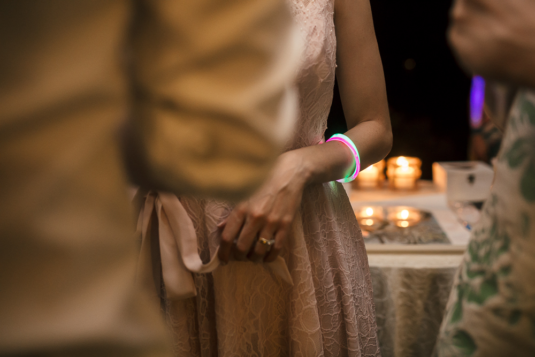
The breadth of the pink glow stick bracelet located at x=352, y=150 is about 65 millimeters.
Measured from the camera, the closer of the satin bow on dress located at x=176, y=249 and the white box on table located at x=463, y=180 is the satin bow on dress.
As far as I can tell, the lit candle located at x=404, y=172 is 1711 millimeters from the camera.
The range from the camera to the pink glow stick bracelet located at x=352, y=150 is 765 millimeters.
